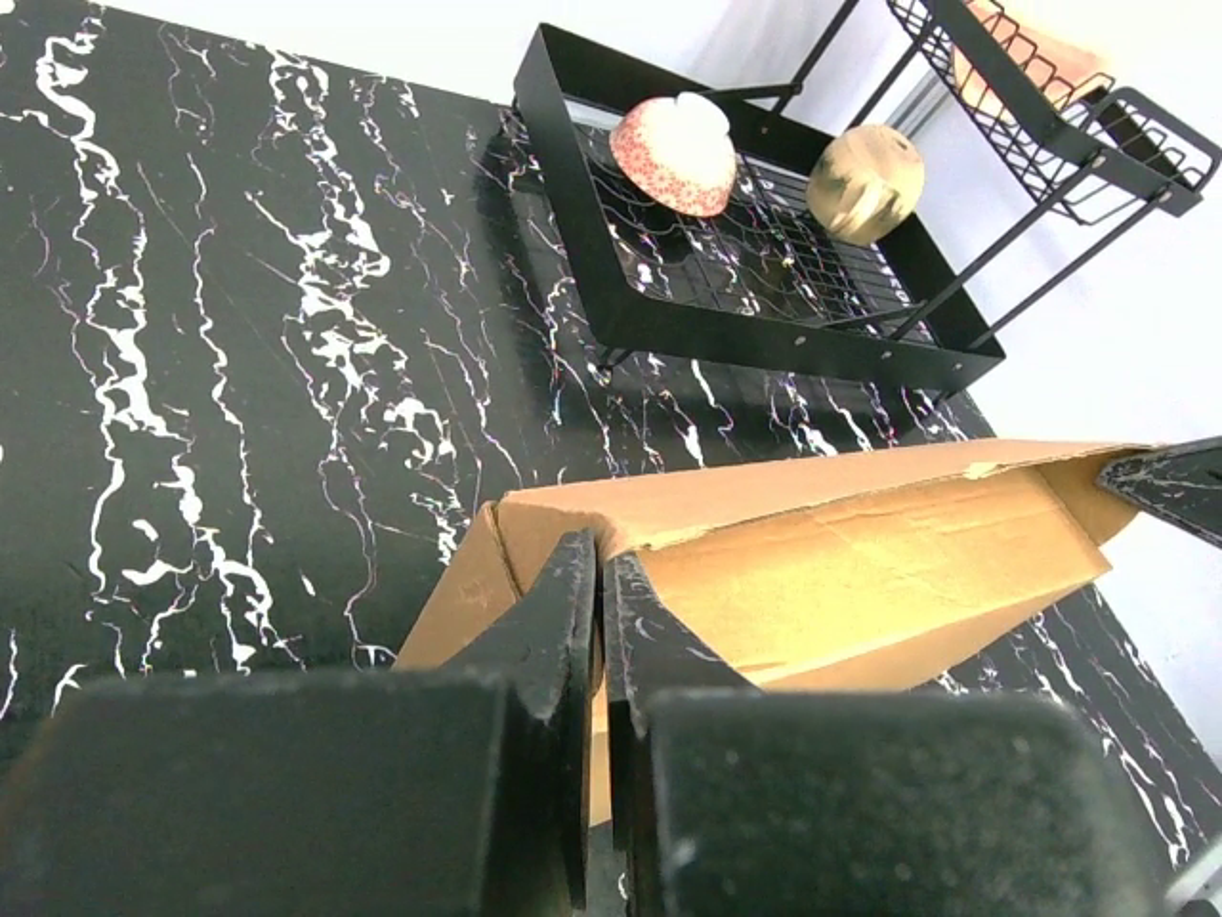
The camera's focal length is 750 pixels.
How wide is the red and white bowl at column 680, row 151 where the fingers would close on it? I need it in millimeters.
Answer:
105
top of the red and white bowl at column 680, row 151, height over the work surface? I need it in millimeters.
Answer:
82
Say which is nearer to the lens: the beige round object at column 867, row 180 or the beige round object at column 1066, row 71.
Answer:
beige round object at column 1066, row 71
